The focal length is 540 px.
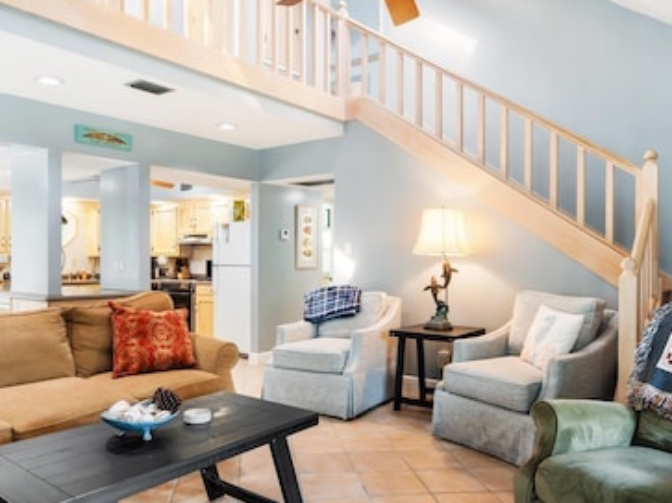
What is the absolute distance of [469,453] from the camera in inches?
129

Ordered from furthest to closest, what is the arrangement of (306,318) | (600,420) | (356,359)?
(306,318), (356,359), (600,420)

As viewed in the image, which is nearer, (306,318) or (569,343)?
(569,343)

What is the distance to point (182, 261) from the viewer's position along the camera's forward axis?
26.6 feet

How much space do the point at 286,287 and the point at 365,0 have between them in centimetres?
365

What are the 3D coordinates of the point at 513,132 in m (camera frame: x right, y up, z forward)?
(1.67, 1.13, 5.21)

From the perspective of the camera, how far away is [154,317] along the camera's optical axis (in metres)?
3.31

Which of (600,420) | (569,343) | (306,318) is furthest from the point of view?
(306,318)

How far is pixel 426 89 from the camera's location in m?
5.70

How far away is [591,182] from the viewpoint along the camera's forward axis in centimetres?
488

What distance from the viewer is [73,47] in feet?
9.69

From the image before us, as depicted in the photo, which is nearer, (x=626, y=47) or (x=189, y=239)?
(x=626, y=47)

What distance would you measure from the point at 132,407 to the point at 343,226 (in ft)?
10.8

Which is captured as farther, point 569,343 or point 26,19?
point 569,343

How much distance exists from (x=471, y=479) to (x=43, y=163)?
12.3ft

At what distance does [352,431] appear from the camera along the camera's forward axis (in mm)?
3638

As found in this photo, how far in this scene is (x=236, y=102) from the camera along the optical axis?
13.2ft

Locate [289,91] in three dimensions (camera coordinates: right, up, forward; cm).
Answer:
(-39, 131, 440)

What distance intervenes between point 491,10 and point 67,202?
19.5 ft

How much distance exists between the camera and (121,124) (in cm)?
456

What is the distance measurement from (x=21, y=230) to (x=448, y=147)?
3.60 meters

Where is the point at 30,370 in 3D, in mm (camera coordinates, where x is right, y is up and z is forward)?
(-1683, -655, 2925)

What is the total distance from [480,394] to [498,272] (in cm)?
129
